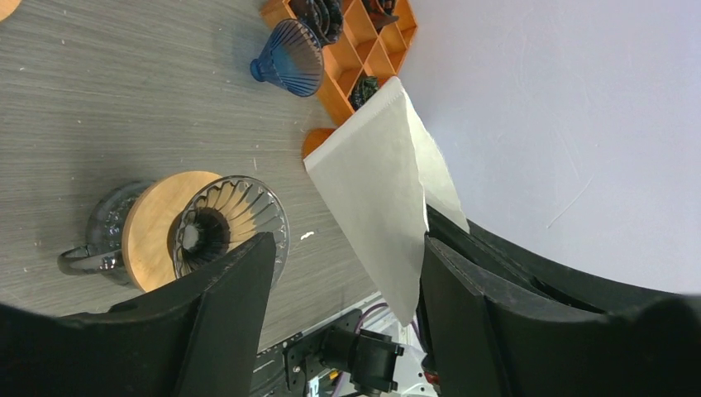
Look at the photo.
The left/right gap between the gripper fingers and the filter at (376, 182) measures 0.014m right.
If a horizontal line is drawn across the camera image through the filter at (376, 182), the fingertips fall below it.
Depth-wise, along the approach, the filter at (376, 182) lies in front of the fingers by 0.026m.
